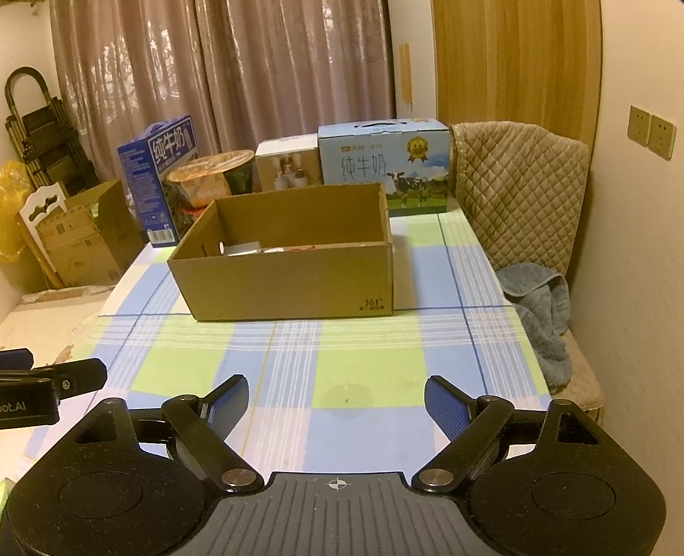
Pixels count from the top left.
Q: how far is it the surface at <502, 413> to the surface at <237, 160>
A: 0.692 metres
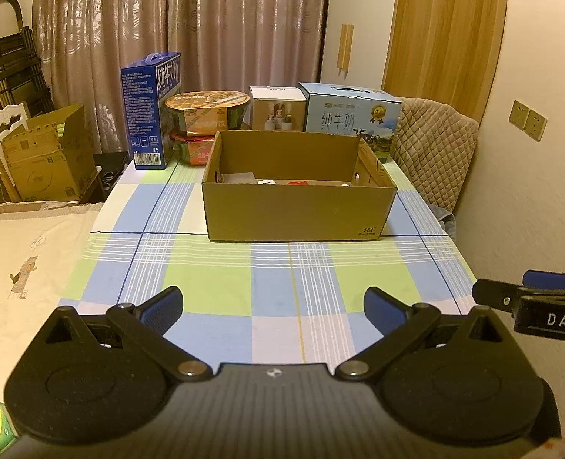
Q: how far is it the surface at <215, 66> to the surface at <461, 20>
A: 1.298 metres
